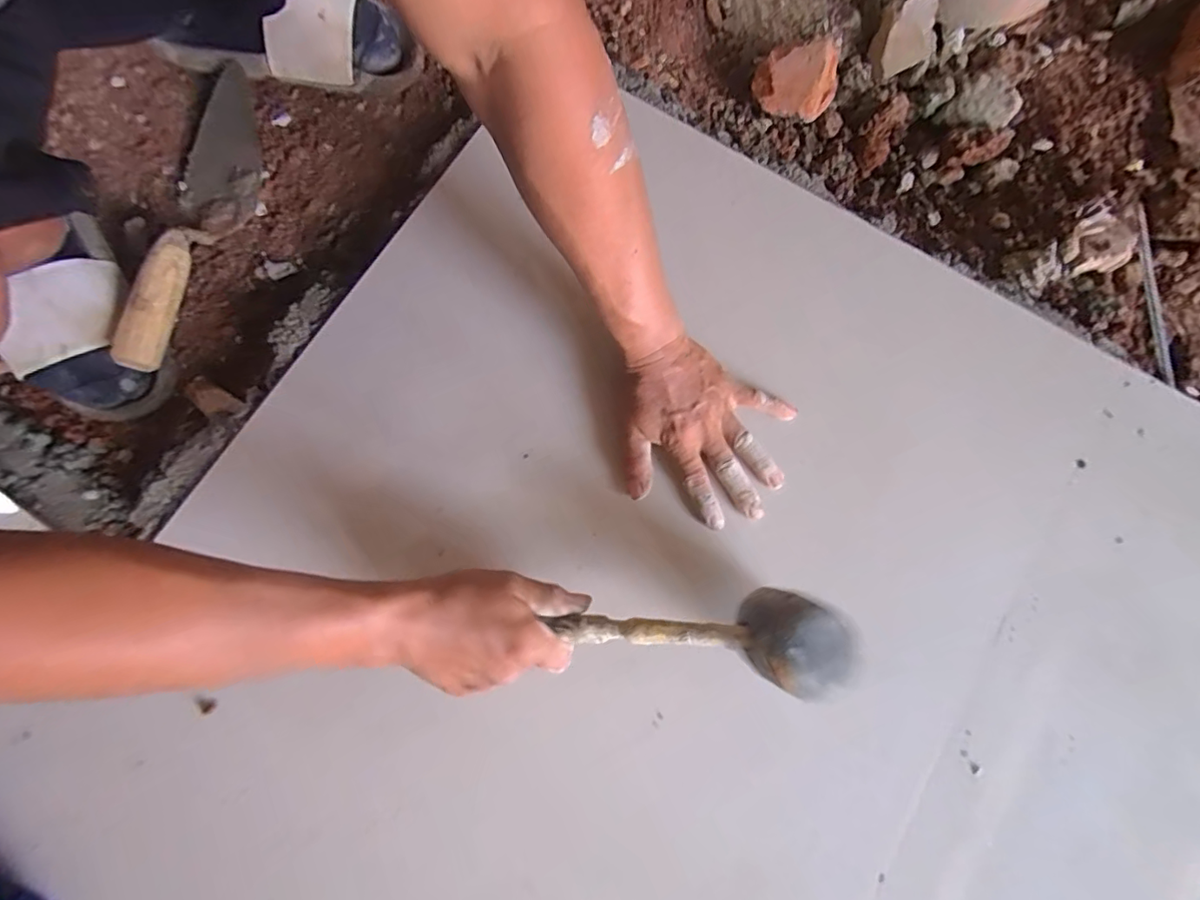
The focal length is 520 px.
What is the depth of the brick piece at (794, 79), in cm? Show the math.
Endpoints: (751, 81), (837, 80)
Real size ≈ 8.8 cm
Size in pixels = √((837 − 751)² + (81 − 80)²) = 86 px
Distance = focal length × real size / size in pixels = 520 × 8.8 / 86 = 53.2 cm
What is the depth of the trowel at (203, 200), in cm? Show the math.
Endpoints: (250, 80), (132, 369)
Real size ≈ 29.5 cm
Size in pixels = √((250 − 132)² + (369 − 80)²) = 312 px
Distance = focal length × real size / size in pixels = 520 × 29.5 / 312 = 49.2 cm
